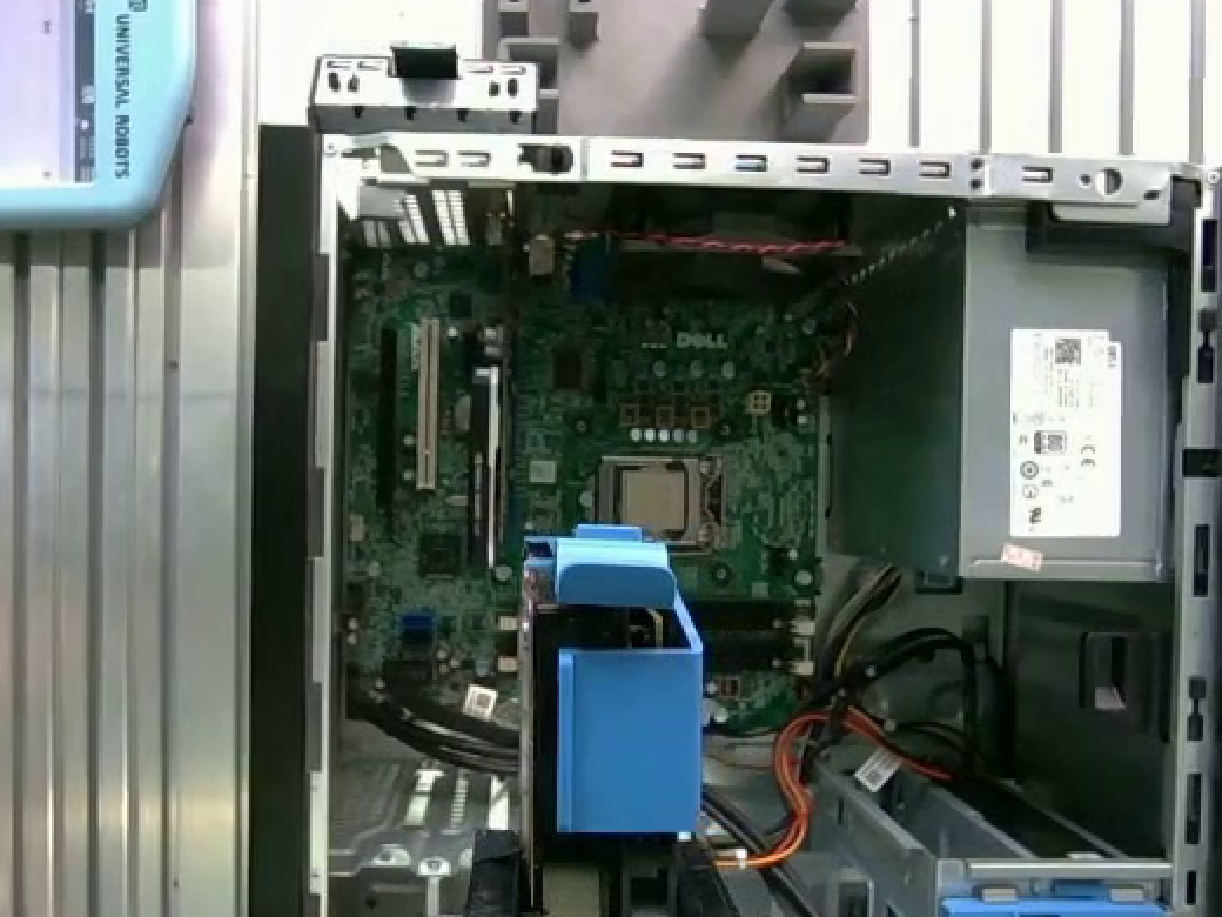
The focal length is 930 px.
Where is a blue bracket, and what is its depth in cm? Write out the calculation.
Location: (626, 701)
Endpoints: (558, 682), (701, 678)
Span in the image = sqrt((701 - 558)**2 + (682 - 678)**2) = 143 px
Physical span ~ 1.9 cm
Depth = focal length * physical span / span in the image = 930 * 1.9 / 143 = 12.4 cm
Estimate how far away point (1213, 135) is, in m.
0.51
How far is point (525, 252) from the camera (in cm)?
47.0
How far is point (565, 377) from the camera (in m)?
0.48
